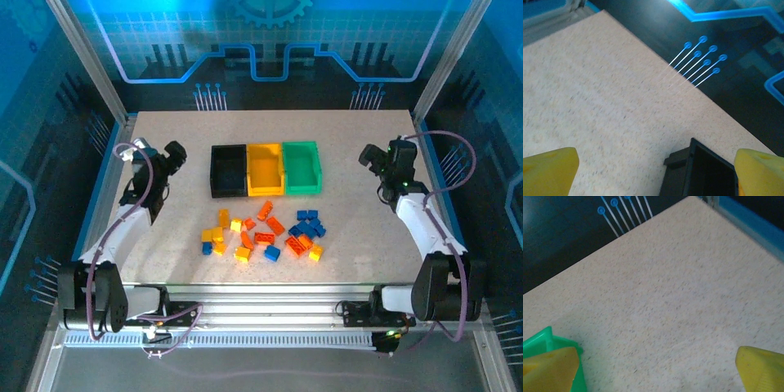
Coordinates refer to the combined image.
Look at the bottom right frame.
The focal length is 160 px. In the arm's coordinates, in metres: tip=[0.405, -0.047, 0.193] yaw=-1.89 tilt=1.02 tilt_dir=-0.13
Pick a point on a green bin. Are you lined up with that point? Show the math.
Green bin: at (547, 343)
Where the gripper would land if lowered straight down: (692, 375)
Offset right in the picture ≈ -0.216 m
Offset up in the picture ≈ 0.049 m
Picture right, in the arm's axes = (cos(yaw), sin(yaw)) = (cos(-1.89), sin(-1.89)) = (-0.314, -0.949)
Picture up, in the arm's axes = (-sin(yaw), cos(yaw)) = (0.949, -0.314)
Move = offset right * picture right + offset up * picture up = -0.216 * (-0.314, -0.949) + 0.049 * (0.949, -0.314) = (0.114, 0.190) m
Target = tip + move = (0.405, -0.047) + (0.114, 0.190) = (0.519, 0.143) m
Length of the move = sqrt(0.114^2 + 0.190^2) = 0.222 m
Lined up (within 0.02 m)? 0.222 >= 0.02, so no
